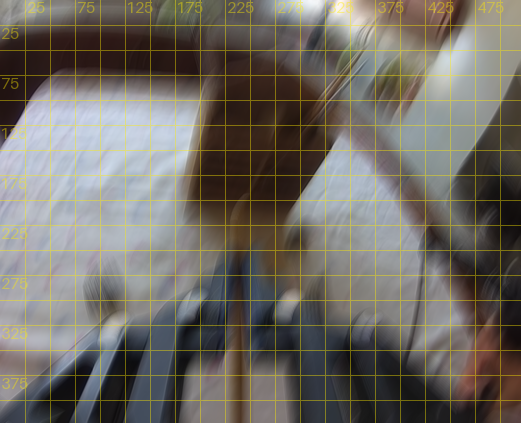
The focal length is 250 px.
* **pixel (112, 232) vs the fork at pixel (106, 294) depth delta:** 46 mm
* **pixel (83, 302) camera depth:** 177 mm
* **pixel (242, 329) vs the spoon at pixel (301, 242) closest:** pixel (242, 329)
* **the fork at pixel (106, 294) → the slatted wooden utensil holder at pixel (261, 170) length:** 205 mm
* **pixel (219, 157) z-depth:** 255 mm
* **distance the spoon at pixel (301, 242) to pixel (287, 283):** 58 mm
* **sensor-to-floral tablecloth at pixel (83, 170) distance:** 268 mm
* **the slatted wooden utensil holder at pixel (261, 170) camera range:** 282 mm
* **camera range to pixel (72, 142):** 289 mm
